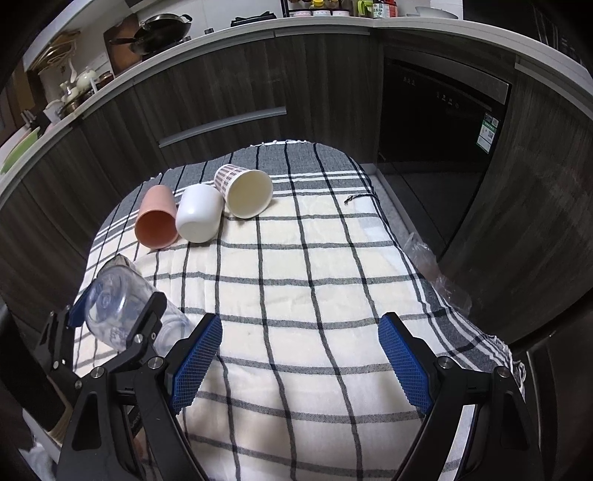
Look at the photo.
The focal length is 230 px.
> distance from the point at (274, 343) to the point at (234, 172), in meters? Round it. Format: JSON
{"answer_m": 0.24}
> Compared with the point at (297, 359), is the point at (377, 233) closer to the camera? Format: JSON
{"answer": false}
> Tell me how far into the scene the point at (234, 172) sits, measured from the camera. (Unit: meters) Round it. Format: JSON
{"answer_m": 0.31}
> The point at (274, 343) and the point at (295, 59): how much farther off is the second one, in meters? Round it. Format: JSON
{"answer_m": 0.40}
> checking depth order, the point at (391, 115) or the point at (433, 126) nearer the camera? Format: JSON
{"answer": "point at (433, 126)"}
